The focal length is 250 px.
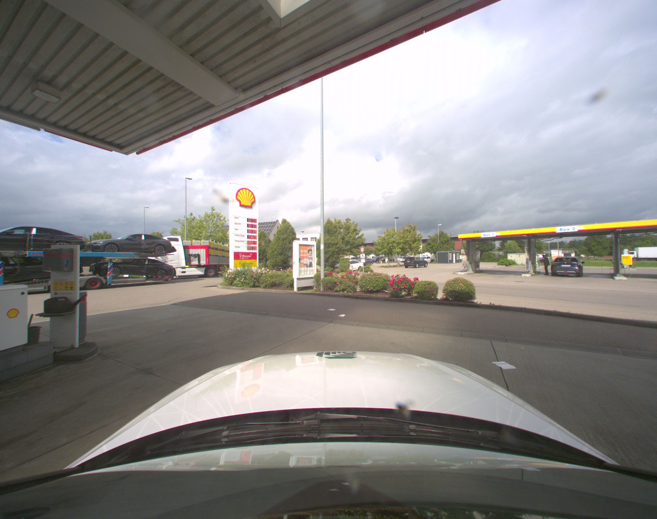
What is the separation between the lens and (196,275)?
76.5 feet

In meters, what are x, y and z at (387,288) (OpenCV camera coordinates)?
(2.32, 1.27, 10.43)

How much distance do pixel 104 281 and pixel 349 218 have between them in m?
25.5

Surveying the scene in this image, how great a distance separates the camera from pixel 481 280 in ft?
58.0

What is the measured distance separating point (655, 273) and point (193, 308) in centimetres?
3410

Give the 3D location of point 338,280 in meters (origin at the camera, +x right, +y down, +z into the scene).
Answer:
(0.26, 1.09, 11.95)

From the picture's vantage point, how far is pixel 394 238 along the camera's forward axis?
1596 inches

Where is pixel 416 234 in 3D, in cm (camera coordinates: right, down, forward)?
(1426, -398, 4229)

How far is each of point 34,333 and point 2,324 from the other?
17.5 inches

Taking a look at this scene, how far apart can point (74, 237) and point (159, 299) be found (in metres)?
8.55

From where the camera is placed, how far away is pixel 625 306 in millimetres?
8475

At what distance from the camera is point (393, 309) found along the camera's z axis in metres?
7.48

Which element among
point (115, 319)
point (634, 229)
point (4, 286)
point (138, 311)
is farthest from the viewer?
point (634, 229)

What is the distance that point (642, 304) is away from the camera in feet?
28.2

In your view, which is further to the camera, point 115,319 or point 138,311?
point 138,311

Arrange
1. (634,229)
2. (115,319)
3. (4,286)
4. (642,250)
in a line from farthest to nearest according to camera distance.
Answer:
(642,250) → (634,229) → (115,319) → (4,286)

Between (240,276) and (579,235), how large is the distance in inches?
1005

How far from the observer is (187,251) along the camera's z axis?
75.6 ft

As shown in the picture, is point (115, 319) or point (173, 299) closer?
point (115, 319)

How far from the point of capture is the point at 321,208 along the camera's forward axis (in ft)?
40.3

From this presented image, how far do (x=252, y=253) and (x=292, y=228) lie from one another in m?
16.4

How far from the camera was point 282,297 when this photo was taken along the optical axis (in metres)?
10.6

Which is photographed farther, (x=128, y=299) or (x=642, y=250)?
(x=642, y=250)
